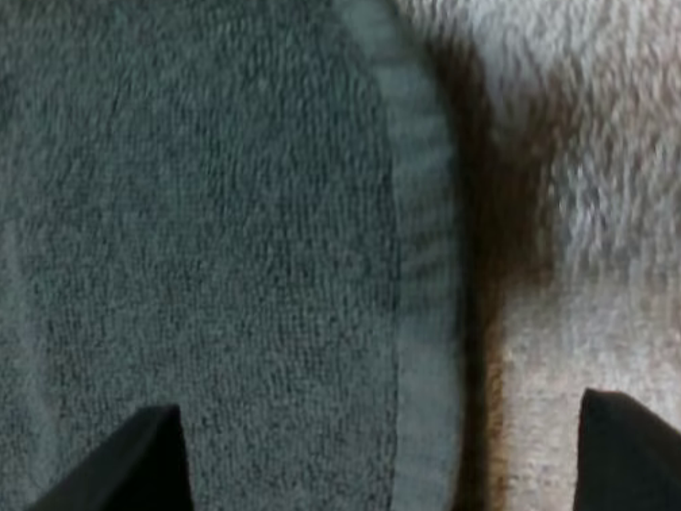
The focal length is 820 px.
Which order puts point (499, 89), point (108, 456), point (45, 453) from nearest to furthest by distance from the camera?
point (108, 456)
point (499, 89)
point (45, 453)

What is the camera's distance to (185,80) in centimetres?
18.9

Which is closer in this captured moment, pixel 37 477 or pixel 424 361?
pixel 424 361

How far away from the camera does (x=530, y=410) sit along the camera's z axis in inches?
6.50

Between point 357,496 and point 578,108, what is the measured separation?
0.101 m

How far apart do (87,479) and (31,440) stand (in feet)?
0.579

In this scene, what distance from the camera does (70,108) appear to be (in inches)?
8.30

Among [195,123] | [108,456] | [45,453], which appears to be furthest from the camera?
[45,453]

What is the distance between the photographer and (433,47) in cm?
15.8

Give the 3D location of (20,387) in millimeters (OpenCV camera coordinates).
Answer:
(-96, 39, 248)

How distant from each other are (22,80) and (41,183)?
27mm

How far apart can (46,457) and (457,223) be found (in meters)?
0.156

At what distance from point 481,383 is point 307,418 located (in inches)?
1.80

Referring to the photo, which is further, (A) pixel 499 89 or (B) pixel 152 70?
(B) pixel 152 70

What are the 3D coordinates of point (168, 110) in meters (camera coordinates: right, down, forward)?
(-0.041, -0.034, 0.194)

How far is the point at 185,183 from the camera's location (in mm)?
196

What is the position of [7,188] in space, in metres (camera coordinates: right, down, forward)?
(-0.093, -0.019, 0.231)

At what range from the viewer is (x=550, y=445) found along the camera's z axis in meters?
0.165

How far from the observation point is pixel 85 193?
21.5 centimetres

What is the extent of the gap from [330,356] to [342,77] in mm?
62

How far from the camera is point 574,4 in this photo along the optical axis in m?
0.144

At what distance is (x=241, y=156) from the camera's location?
0.185 meters

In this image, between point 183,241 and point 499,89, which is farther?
point 183,241
